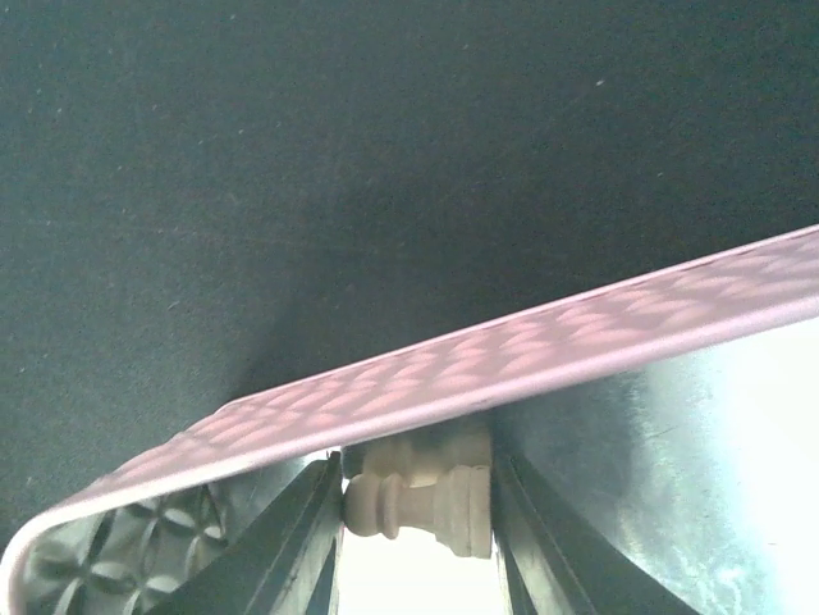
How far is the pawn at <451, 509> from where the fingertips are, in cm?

Close to 0.9 cm.

